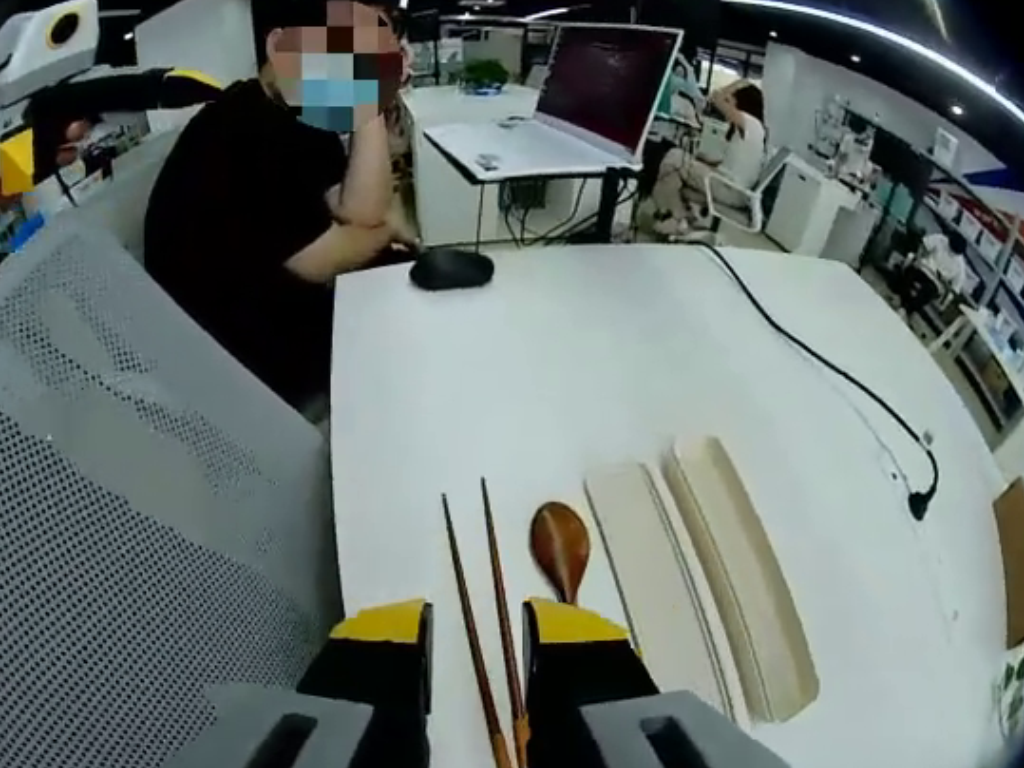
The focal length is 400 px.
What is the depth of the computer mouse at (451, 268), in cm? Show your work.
Actual size ≈ 9.7 cm
Edge pixels: (411, 268), (493, 268)
Size in the image = 493 − 411 = 82 px
Distance = focal length × actual size / size in the image = 400 × 9.7 / 82 = 47.3 cm
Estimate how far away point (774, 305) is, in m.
0.459
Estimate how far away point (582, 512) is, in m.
0.277
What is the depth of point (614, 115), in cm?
46.0
